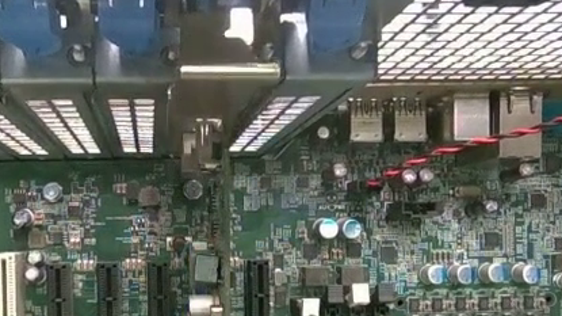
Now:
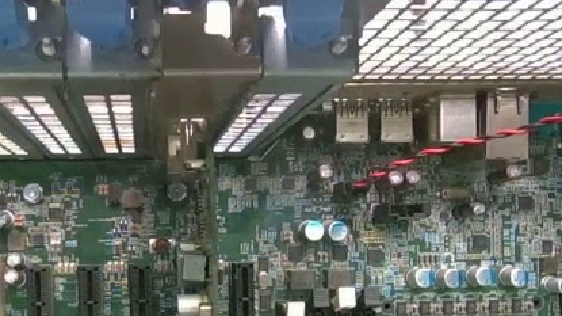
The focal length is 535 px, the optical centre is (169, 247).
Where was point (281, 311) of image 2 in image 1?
[295, 307]
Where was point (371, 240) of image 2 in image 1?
[384, 238]
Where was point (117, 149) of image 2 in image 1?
[135, 149]
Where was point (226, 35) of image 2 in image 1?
[249, 41]
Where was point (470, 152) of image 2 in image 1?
[483, 151]
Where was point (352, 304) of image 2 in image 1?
[366, 300]
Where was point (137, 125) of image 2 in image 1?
[158, 127]
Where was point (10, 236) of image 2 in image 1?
[30, 234]
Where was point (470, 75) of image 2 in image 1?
[484, 75]
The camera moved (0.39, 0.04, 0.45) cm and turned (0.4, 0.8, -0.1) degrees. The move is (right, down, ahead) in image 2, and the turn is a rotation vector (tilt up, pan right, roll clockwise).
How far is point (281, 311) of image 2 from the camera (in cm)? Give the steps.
In image 1: (295, 307)
Lens distortion: small
With the camera's turn undone = (295, 307) rotated by (-0.4, -0.8, 0.1) degrees = (287, 311)
Shift in x = 287 - 281 = 6 px, too small to triangulate
Depth ~ 21.8 cm
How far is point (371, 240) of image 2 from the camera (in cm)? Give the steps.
In image 1: (384, 238)
Lens distortion: small
With the camera's turn undone = (384, 238) rotated by (-0.4, -0.8, 0.1) degrees = (375, 242)
Shift in x = 375 - 371 = 4 px, too small to triangulate
Depth ~ 22.4 cm
